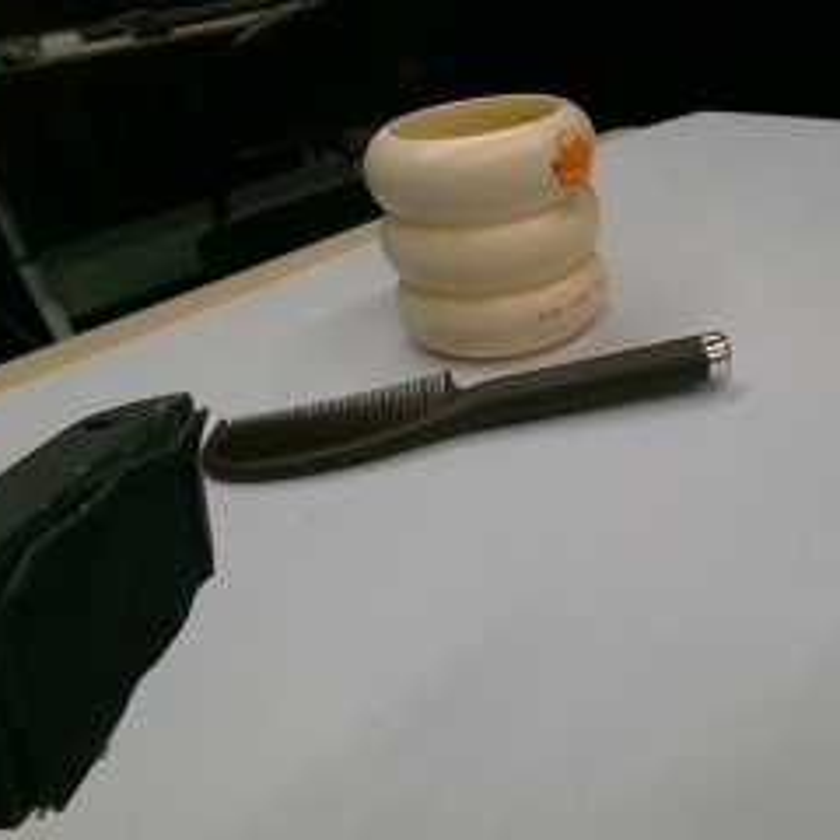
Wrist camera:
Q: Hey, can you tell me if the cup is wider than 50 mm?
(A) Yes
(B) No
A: A
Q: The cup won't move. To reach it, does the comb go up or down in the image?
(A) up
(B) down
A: A
